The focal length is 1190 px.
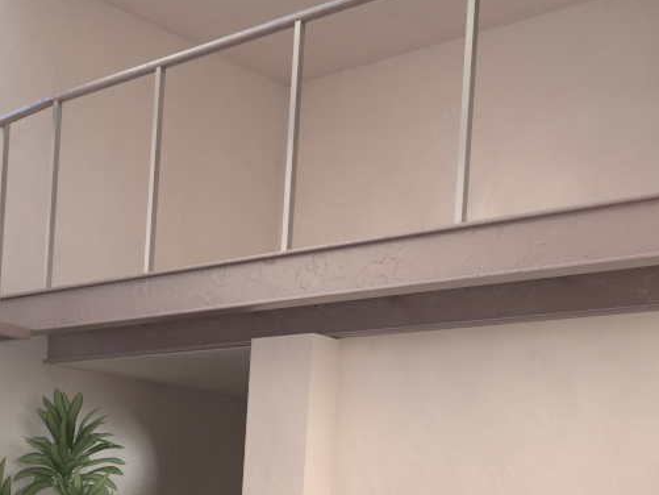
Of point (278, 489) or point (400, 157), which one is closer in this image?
point (278, 489)

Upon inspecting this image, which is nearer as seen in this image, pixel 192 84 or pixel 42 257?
pixel 42 257

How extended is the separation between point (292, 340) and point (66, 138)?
2.59m

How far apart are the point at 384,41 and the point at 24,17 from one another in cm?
221

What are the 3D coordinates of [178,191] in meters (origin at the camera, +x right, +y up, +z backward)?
(-0.98, 0.34, -8.07)

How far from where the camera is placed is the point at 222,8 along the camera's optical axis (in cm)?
780

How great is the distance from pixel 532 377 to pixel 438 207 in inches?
119

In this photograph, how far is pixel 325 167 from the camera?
336 inches

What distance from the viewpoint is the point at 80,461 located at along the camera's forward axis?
6.69m

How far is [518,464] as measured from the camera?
15.7 ft

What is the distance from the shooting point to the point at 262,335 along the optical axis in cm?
594

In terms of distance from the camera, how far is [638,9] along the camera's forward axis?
7.10m

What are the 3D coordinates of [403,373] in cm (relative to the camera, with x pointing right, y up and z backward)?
(33, -55, -530)

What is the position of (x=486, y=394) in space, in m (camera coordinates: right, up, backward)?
(0.65, -0.60, -4.97)

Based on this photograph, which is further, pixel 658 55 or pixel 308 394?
pixel 658 55

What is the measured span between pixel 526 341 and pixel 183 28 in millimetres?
4033

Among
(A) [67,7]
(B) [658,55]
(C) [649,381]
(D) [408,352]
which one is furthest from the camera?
(A) [67,7]

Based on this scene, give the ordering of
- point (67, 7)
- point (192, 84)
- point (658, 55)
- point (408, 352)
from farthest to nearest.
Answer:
point (192, 84) → point (67, 7) → point (658, 55) → point (408, 352)

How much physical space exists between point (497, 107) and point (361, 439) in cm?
293

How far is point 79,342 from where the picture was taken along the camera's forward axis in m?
6.94

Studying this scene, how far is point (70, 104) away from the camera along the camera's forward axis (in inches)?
297

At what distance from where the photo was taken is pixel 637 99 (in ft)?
22.9

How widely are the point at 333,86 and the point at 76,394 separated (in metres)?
2.84
